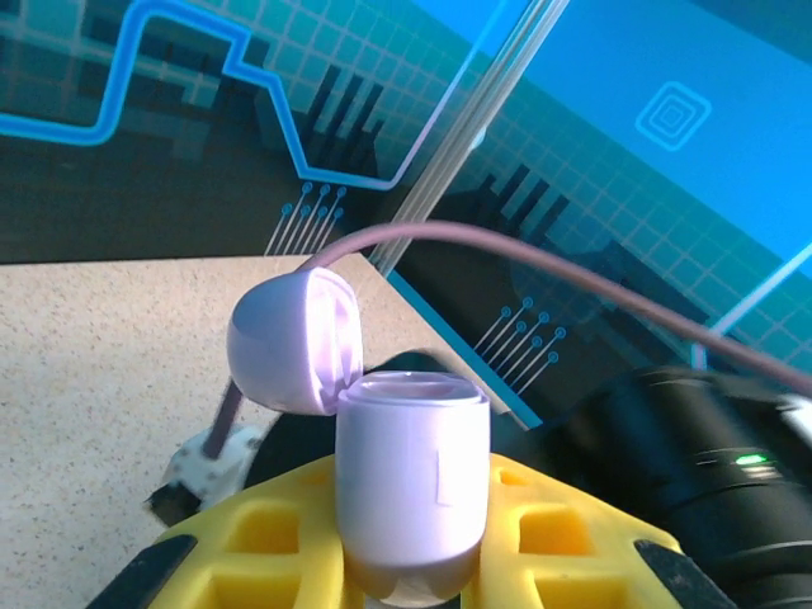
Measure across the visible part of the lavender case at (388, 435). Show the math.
True span ≈ 4.9 cm
Endpoints: (288, 274), (472, 569)
Span in the image = √((472 − 288)² + (569 − 274)²) = 348 px
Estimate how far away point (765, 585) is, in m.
0.12
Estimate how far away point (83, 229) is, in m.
0.52
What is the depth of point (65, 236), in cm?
51.2
